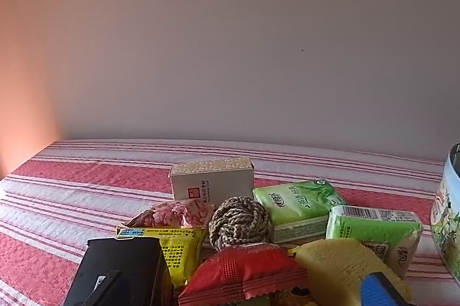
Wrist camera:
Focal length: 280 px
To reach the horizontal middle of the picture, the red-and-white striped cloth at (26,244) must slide right.
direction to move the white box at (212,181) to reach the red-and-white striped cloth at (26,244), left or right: left
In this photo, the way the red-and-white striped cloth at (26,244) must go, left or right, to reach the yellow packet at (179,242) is right.
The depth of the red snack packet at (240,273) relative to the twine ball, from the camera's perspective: closer.
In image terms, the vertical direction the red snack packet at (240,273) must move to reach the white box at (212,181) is up.
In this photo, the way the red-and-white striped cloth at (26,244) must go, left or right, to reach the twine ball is right.
